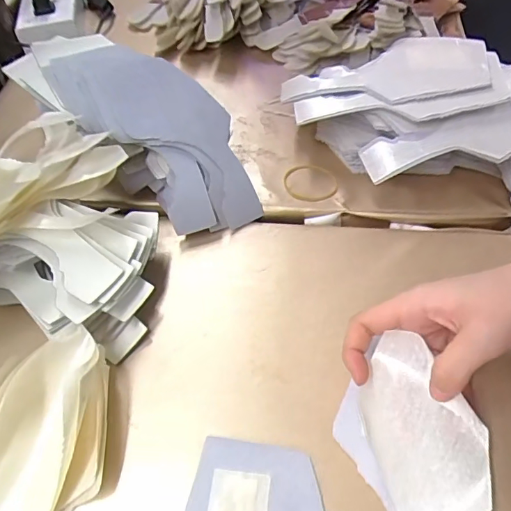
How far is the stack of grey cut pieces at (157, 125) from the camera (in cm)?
42.5
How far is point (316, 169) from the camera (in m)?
0.426
